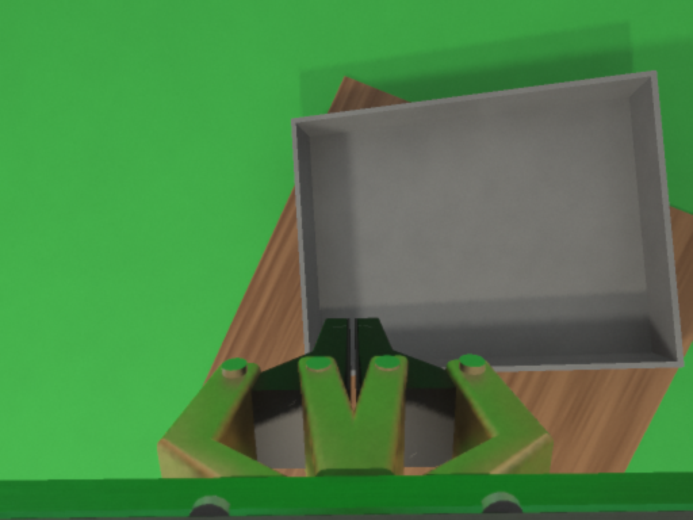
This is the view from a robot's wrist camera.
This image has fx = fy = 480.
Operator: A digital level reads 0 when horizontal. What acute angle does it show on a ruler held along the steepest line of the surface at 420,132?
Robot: 0°
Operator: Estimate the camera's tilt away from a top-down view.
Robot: 11°
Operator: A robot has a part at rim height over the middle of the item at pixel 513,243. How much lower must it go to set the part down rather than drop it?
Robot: 2.8 cm
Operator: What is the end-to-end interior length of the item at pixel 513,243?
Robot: 18.5 cm
